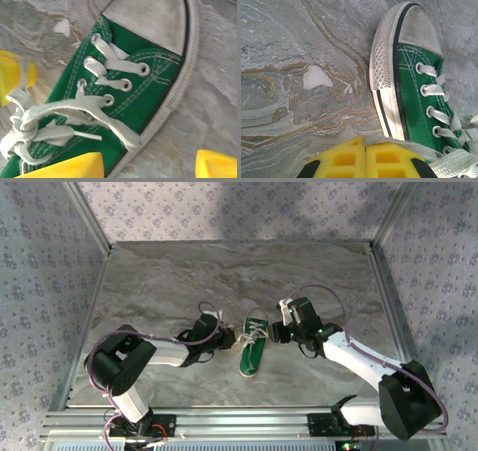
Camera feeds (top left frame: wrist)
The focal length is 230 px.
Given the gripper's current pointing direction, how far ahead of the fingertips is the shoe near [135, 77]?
75 millimeters.
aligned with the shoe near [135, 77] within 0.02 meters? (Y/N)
Y.
